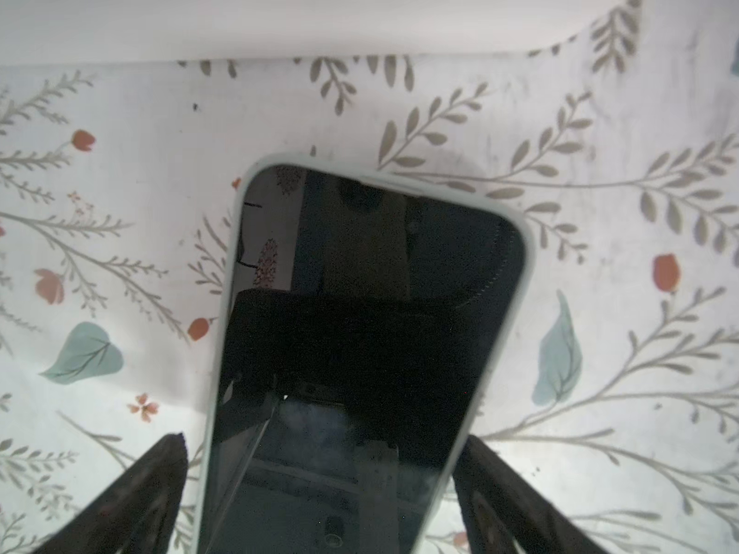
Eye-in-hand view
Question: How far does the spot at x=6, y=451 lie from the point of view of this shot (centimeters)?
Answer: 10.2 cm.

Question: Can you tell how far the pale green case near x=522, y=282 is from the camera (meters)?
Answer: 0.089 m.

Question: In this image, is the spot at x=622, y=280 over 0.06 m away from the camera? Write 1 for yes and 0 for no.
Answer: 1

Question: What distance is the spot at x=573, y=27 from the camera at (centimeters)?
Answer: 7.8 cm.

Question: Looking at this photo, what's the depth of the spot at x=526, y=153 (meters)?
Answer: 0.086 m.

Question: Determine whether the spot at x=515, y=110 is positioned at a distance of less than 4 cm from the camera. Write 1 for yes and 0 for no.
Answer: 0

